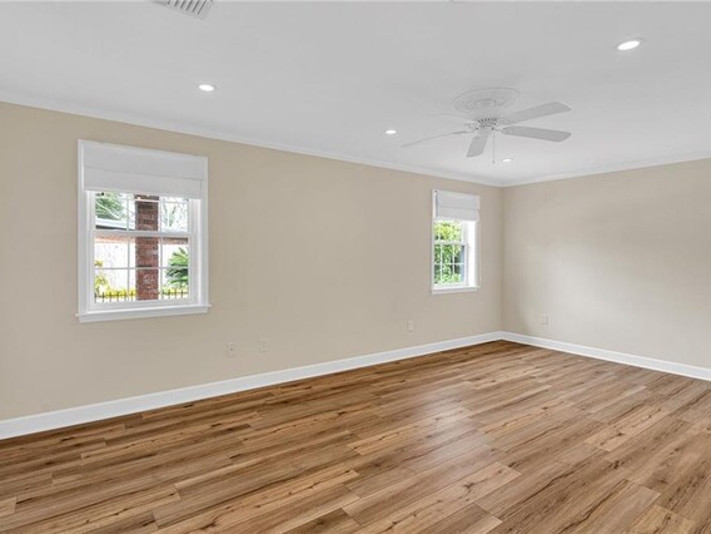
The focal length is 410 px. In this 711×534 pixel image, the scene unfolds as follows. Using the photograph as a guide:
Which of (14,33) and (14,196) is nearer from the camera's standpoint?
(14,33)

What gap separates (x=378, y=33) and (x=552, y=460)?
9.30 ft

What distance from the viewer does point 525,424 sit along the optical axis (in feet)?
10.9

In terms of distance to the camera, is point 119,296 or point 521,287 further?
point 521,287

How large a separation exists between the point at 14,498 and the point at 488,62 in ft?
12.2

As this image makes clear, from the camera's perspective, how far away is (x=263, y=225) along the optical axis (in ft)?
13.7

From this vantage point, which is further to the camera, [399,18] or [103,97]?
[103,97]

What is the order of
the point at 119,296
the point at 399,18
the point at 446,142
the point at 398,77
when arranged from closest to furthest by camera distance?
1. the point at 399,18
2. the point at 398,77
3. the point at 119,296
4. the point at 446,142

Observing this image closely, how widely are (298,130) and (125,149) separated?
1502 mm

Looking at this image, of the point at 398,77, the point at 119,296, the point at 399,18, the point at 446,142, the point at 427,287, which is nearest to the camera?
the point at 399,18

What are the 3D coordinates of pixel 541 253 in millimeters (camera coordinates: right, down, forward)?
(2734, -195, 6105)

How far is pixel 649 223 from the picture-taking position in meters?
5.02

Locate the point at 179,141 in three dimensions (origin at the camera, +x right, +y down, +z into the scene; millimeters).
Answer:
(-1614, -1154, 3691)

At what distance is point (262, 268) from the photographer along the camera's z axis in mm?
4186

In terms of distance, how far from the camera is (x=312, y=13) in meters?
1.97

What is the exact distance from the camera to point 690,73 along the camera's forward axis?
8.69 ft

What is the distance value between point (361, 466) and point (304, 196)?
2.83 meters

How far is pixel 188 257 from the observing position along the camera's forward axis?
12.6 ft

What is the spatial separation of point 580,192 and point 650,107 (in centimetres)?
254

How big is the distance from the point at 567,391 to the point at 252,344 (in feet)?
10.5

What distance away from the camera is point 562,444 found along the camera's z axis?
2.98m

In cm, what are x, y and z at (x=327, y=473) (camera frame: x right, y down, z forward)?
(-18, 127, 252)

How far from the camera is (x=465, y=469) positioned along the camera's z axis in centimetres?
261
